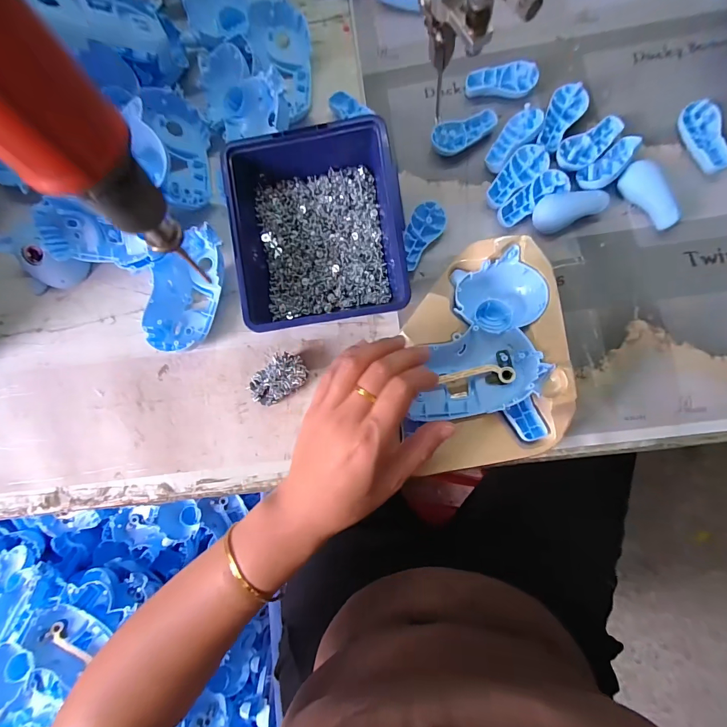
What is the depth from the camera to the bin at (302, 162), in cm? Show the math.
Opposite edges: (299, 127), (329, 321)
True size across the line of sight ≈ 18.0 cm
Size in pixels = sqrt((329 - 299)^2 + (321 - 127)^2) = 196 px
Focal length ≈ 370 px
Depth = focal length * true size / size in pixels = 370 * 18.0 / 196 = 34.0 cm
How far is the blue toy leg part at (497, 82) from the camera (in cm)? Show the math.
Opposite edges: (465, 80), (538, 80)
True size across the line of sight ≈ 7.5 cm
Size in pixels = 538 - 465 = 73 px
Depth = focal length * true size / size in pixels = 370 * 7.5 / 73 = 38.0 cm
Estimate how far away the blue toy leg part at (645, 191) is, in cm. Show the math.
Opposite edges: (627, 168), (680, 220)
True size across the line of sight ≈ 6.8 cm
Size in pixels = sqrt((680 - 627)^2 + (220 - 168)^2) = 74 px
Depth = focal length * true size / size in pixels = 370 * 6.8 / 74 = 34.0 cm
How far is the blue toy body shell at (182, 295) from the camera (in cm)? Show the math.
Opposite edges: (194, 226), (174, 351)
True size across the line of sight ≈ 12.6 cm
Size in pixels = sqrt((194 - 174)^2 + (351 - 226)^2) = 127 px
Depth = focal length * true size / size in pixels = 370 * 12.6 / 127 = 36.7 cm
